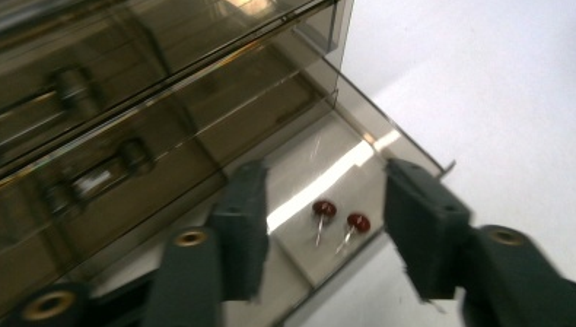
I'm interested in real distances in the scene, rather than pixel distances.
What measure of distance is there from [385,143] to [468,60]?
0.094 meters

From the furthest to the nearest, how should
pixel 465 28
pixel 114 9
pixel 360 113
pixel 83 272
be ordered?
pixel 465 28 → pixel 360 113 → pixel 83 272 → pixel 114 9

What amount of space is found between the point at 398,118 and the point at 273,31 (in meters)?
0.098

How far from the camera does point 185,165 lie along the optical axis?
138 millimetres

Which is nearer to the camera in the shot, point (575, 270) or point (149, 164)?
point (149, 164)

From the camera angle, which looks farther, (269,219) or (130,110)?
(269,219)

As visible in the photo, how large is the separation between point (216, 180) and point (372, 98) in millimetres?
103

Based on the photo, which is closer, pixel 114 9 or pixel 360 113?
pixel 114 9

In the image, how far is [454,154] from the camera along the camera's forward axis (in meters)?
0.171

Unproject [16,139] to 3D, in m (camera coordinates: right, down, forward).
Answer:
(-0.062, -0.006, 0.073)

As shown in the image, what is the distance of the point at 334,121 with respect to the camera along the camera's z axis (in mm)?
177

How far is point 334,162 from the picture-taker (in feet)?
0.545

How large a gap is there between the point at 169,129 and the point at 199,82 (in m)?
0.020

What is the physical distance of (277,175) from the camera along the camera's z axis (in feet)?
0.533

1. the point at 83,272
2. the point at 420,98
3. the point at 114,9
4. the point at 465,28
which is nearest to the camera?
the point at 114,9

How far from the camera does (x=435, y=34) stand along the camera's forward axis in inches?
8.38

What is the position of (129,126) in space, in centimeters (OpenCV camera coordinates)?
(-5.0, -1.2, 10.0)

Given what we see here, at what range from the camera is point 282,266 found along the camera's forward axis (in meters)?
0.143

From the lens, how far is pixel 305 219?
0.500 feet

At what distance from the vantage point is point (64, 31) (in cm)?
7.3

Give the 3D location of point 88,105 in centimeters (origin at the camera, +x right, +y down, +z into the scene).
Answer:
(-4.8, -1.4, 7.6)

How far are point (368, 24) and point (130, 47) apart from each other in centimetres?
17.6

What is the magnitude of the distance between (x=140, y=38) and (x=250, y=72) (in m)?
0.044
